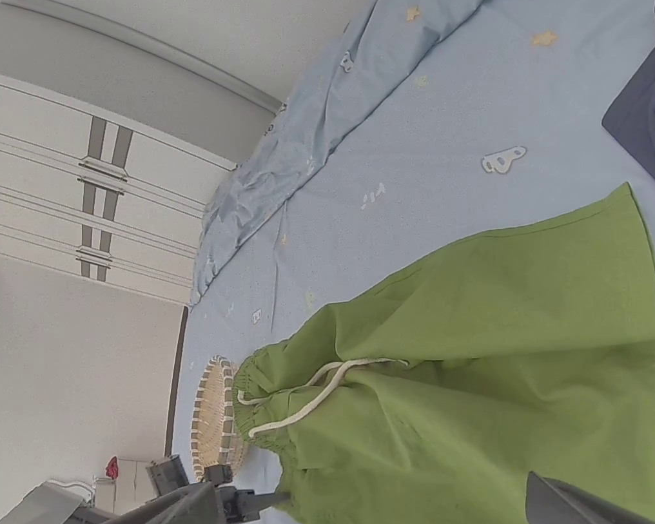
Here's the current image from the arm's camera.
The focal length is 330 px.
Depth order question: does the surface at <517, 386> come after the surface at <410, 365> going away from the camera? (Y/N)

N

Is the surface at <441, 91> out past 20cm from the camera? (Y/N)

Y

How far off is the surface at <198, 129> from whoever took this picture?

around 141.7cm

Looking at this photo, what's the depth of the surface at <425, 431>?

around 23.7cm

